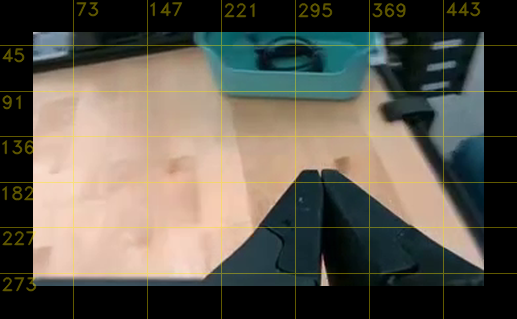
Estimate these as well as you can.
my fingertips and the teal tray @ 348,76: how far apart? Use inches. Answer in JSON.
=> {"estimate_in": 14.7}
